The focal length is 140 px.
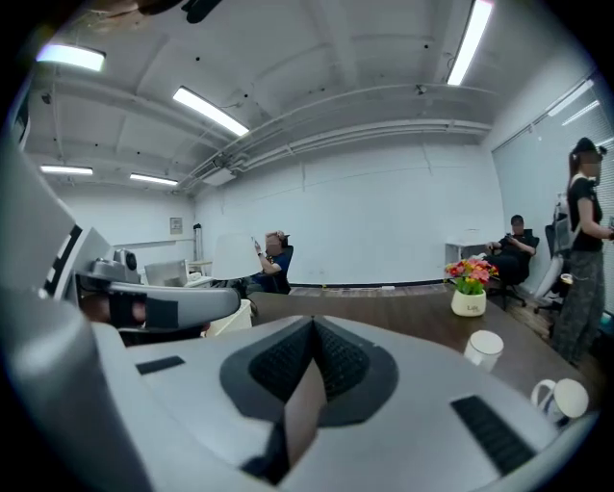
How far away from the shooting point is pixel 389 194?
224.3 cm

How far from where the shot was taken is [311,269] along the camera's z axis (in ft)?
9.544

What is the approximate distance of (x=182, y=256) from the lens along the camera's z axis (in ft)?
13.245

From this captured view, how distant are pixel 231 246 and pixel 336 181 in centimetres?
257.1

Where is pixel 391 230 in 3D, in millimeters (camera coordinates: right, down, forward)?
(1465, -268, 2288)

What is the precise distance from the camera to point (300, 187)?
2.879 m

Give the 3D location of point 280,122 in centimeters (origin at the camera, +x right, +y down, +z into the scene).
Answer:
(-56.5, -249.7, 239.2)

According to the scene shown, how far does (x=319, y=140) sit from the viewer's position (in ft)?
7.109

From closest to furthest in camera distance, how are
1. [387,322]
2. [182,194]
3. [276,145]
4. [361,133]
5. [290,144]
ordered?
[387,322] < [361,133] < [290,144] < [276,145] < [182,194]

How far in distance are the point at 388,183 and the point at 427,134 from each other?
138.4 centimetres

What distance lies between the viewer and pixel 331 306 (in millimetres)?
599

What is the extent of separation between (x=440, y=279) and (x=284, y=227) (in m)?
3.228

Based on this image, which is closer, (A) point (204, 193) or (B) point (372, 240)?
(B) point (372, 240)

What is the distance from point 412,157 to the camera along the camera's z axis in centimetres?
199.7

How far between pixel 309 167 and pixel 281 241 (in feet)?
6.255

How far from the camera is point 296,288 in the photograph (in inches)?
117.19

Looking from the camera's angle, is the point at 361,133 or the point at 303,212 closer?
the point at 361,133

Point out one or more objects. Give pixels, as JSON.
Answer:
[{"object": "flower pot", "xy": [470, 289]}, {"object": "cup", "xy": [482, 349]}, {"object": "mug", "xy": [562, 399]}]
